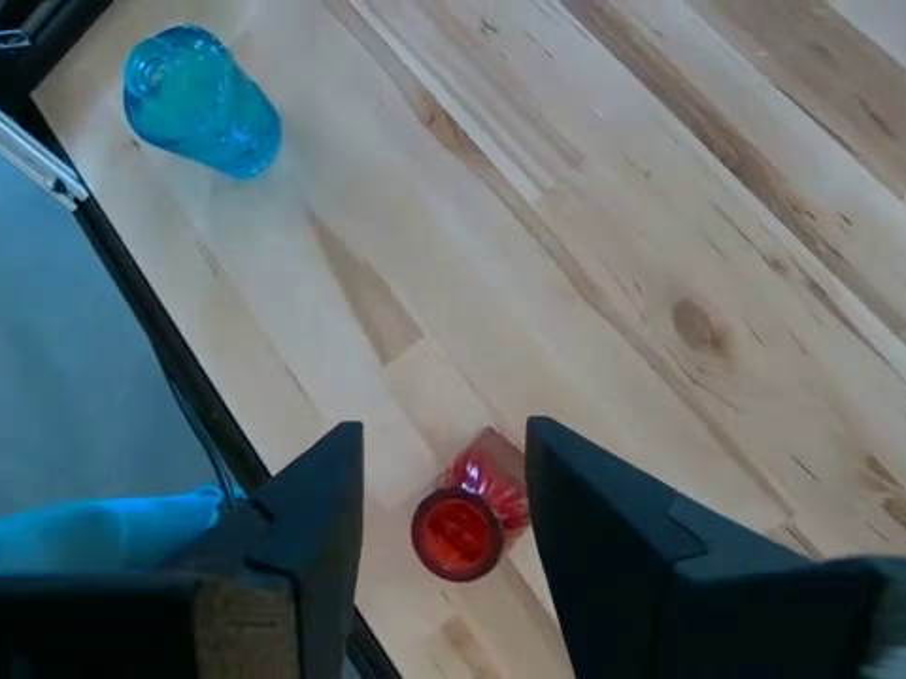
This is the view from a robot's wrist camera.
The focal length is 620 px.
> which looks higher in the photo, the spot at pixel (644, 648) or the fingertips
the fingertips
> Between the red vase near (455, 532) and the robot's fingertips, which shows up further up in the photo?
the robot's fingertips
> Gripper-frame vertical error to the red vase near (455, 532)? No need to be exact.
down 0.10 metres
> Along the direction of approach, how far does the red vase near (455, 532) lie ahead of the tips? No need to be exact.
0.11 metres
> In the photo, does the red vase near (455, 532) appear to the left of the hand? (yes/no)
no
